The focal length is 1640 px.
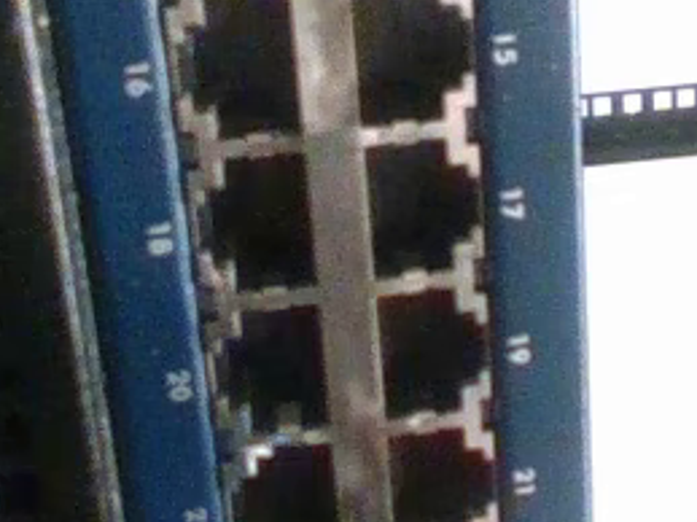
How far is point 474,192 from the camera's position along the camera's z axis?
0.155 meters

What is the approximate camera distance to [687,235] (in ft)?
9.748

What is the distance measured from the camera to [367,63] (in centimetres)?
15.2

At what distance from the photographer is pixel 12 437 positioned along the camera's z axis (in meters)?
0.146

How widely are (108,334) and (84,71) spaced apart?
0.97 inches

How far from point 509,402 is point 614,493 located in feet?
10.152

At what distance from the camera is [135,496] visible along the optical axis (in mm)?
160

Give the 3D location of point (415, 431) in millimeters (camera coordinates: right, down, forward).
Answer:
(7, 17, 162)

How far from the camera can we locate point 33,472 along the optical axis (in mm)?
147

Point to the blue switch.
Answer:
(534, 98)

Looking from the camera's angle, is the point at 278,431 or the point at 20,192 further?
the point at 278,431

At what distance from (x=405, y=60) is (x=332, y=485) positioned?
0.044 m

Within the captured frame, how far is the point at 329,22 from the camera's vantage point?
0.482 feet

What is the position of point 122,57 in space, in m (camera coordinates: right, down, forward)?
(-0.020, -0.018, 0.146)

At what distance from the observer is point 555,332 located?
15.7cm

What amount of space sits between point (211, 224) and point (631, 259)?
9.437 ft
